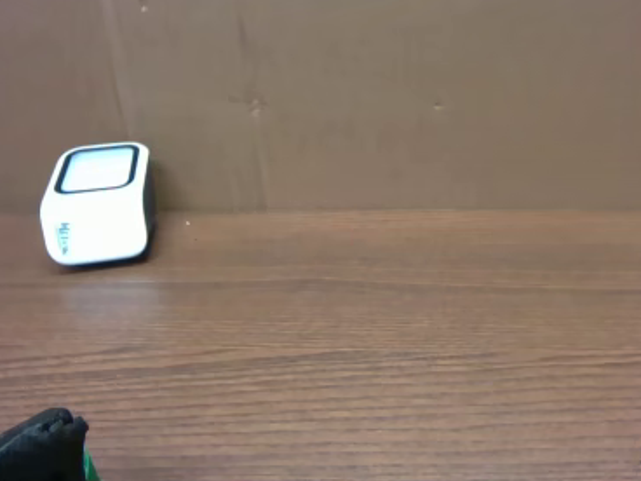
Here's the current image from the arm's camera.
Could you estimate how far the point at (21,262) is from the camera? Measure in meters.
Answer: 0.583 m
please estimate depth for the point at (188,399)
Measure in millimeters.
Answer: 378 mm
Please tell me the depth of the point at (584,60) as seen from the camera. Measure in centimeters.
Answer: 51.8 cm
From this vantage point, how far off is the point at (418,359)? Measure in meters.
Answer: 0.390 m
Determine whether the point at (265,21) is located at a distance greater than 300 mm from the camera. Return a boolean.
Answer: true
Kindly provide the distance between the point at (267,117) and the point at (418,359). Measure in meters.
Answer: 0.327 m
